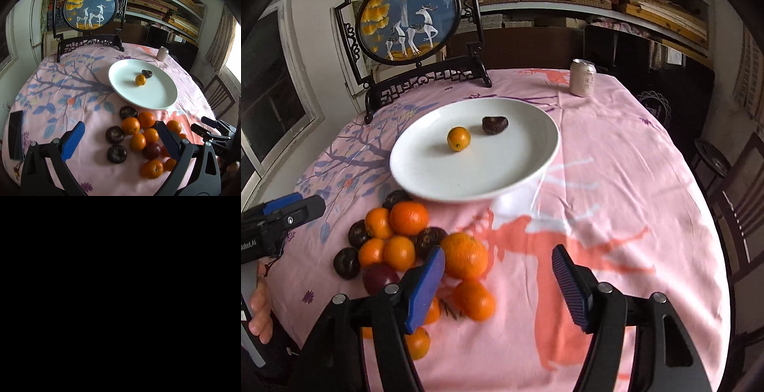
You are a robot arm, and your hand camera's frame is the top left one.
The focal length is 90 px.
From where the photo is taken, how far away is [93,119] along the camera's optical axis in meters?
0.21

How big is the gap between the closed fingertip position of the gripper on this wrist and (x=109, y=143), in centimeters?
8.8

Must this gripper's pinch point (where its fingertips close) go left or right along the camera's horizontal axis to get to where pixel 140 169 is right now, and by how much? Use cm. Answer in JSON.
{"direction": "right", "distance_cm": 4.3}

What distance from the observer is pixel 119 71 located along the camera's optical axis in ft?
1.10

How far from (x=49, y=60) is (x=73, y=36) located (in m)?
0.84

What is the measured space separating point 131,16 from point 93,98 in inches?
50.96

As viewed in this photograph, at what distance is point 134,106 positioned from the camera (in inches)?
10.22

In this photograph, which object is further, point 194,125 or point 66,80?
point 66,80

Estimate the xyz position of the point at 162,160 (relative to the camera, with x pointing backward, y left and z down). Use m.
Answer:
(-0.162, -0.099, 0.154)

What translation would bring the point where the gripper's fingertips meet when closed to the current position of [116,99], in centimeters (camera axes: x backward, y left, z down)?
(-13.5, 1.3, -2.4)

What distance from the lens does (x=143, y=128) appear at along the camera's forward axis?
21.5cm

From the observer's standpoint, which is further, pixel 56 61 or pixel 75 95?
pixel 56 61

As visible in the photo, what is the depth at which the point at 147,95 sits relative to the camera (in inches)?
11.42

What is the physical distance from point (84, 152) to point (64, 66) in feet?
1.18

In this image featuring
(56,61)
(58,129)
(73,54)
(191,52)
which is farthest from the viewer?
(191,52)

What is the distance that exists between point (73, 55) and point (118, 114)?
0.40 meters

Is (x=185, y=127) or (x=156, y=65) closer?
(x=185, y=127)

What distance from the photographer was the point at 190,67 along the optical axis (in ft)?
4.03

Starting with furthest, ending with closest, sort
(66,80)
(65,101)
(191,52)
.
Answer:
(191,52)
(66,80)
(65,101)

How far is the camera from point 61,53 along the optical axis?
39.5 cm

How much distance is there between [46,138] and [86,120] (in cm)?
11.8

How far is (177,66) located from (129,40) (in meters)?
0.80

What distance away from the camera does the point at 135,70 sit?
37.3cm

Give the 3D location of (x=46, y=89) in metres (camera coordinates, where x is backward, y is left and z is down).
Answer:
(-0.245, 0.260, -0.022)

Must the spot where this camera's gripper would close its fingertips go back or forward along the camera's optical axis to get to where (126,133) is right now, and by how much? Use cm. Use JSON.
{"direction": "forward", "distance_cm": 5.8}

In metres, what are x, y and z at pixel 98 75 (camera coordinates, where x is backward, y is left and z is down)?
(-0.324, 0.079, -0.073)

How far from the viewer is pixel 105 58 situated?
40.6 cm
